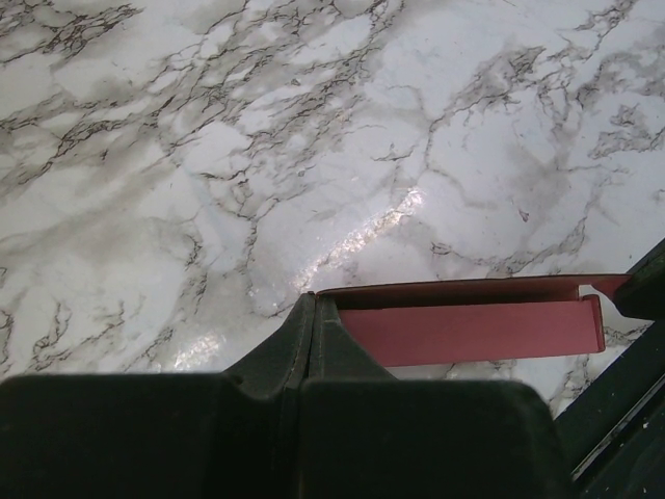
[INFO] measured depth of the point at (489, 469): 2.9 centimetres
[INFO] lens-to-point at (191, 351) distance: 22.2 centimetres
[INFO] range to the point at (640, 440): 24.8 centimetres
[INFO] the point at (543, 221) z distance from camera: 28.0 centimetres
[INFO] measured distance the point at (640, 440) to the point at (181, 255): 30.1 centimetres
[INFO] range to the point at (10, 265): 22.0 centimetres
